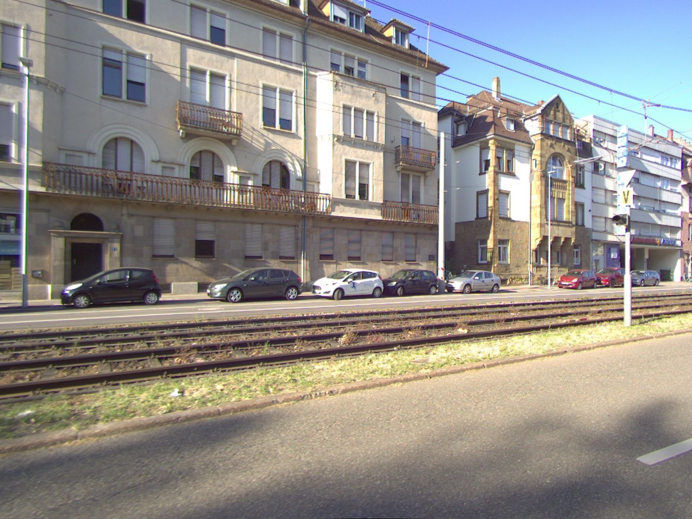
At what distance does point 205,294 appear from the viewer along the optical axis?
2072 centimetres

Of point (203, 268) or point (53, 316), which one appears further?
point (203, 268)

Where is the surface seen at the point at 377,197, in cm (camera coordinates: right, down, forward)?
(209, -384, 2740)

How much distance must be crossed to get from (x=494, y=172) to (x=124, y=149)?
26080 millimetres

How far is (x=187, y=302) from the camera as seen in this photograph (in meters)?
17.8

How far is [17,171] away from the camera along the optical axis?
18679 mm

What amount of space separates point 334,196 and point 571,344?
2001 centimetres

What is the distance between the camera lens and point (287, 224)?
25.4 metres

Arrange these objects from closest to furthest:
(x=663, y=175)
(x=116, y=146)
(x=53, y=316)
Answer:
(x=53, y=316), (x=116, y=146), (x=663, y=175)

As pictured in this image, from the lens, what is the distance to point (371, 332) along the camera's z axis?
30.6 ft

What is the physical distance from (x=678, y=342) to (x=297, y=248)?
793 inches

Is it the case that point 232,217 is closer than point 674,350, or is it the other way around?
point 674,350

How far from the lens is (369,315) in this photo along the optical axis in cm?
1283

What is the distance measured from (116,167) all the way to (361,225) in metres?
13.8

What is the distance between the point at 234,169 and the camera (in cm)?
2365

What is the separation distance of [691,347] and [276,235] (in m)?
20.5

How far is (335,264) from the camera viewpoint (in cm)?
2680

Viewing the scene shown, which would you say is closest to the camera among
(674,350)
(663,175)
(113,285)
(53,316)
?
(674,350)

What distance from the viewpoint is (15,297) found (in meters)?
18.5

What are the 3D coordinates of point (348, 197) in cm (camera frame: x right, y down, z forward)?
(20, -368, 2641)

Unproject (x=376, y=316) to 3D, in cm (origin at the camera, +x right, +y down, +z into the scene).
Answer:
(84, 148, 1143)

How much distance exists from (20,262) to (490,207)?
2979cm

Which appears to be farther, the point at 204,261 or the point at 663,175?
the point at 663,175
